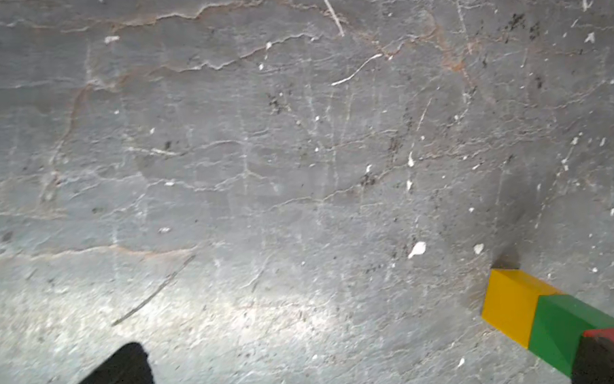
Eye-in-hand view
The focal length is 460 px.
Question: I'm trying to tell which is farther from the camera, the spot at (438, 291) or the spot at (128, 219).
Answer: It would be the spot at (438, 291).

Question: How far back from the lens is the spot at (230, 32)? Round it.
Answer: Roughly 8 inches.

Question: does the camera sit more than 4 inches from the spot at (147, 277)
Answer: yes

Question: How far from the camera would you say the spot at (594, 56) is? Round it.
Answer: 12 inches.

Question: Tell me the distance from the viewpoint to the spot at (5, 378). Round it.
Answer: 8 inches.

